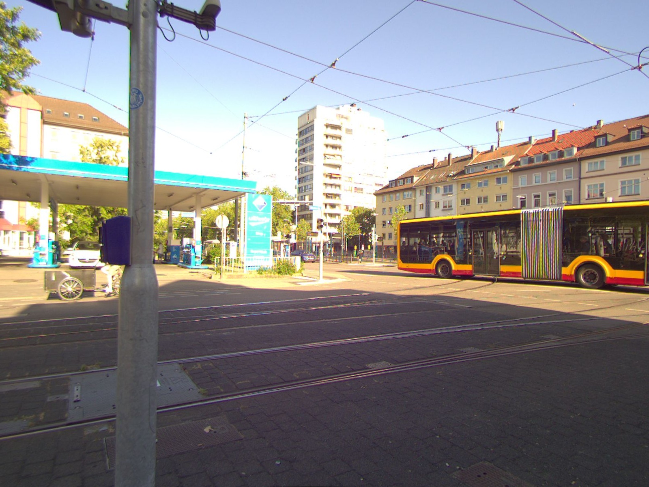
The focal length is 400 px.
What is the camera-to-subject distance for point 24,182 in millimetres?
22765

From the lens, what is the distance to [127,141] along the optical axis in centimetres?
167

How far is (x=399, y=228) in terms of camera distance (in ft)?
78.3

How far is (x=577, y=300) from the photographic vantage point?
11138 mm

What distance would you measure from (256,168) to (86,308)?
23.0 meters

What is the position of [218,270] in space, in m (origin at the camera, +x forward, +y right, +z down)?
(17.80, -4.79, 1.16)

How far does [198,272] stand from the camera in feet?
65.3

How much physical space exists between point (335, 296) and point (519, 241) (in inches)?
437

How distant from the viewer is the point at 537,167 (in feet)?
199

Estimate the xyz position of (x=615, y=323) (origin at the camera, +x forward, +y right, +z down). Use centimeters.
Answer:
(791, 563, 149)

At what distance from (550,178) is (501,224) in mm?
47622

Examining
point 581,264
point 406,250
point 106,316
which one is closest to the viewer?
point 106,316

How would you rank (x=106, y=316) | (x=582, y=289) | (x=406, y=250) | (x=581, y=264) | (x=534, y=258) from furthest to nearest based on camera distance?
1. (x=406, y=250)
2. (x=534, y=258)
3. (x=581, y=264)
4. (x=582, y=289)
5. (x=106, y=316)

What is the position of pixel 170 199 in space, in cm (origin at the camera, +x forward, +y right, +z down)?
(3060, -1189, -328)

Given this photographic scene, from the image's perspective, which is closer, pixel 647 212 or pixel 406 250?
pixel 647 212

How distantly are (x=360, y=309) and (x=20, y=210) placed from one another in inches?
2122

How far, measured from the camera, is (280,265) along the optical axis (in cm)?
1943

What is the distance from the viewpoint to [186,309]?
841cm

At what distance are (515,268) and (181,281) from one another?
14.5m

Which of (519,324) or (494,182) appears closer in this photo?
(519,324)

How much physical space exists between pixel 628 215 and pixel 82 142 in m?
61.3

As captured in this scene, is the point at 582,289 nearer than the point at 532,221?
Yes

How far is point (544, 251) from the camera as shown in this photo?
683 inches
